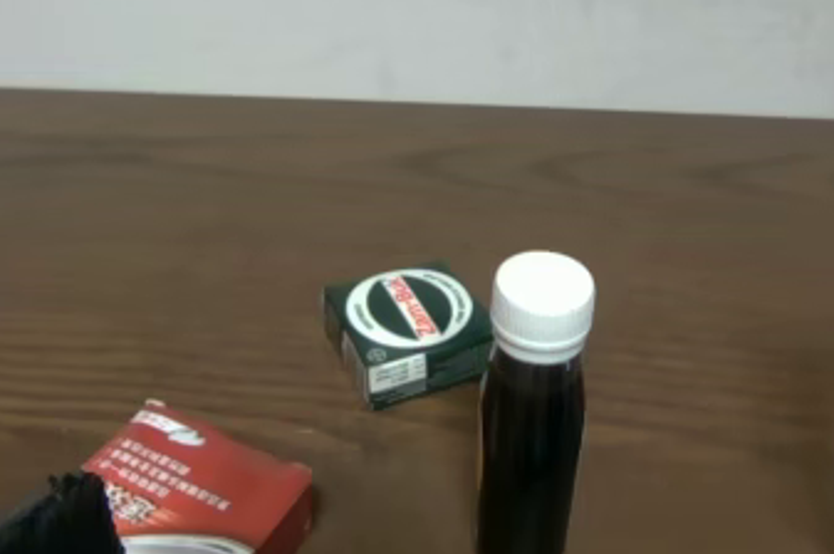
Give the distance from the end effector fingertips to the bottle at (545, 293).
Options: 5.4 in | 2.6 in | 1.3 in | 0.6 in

5.4 in

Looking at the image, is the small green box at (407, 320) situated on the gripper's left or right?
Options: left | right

left

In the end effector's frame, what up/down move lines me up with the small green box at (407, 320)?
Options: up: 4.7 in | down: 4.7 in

down: 4.7 in

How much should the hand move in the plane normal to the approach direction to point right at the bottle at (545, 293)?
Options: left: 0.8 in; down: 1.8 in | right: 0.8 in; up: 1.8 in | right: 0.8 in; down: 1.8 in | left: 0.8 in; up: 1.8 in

right: 0.8 in; down: 1.8 in

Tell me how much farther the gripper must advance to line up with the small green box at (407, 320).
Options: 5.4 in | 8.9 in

8.9 in

